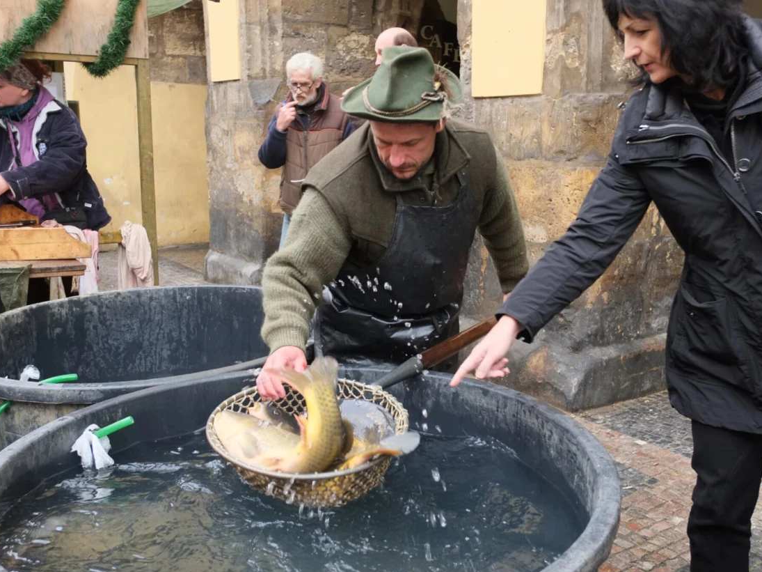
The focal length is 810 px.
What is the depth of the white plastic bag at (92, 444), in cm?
238.7
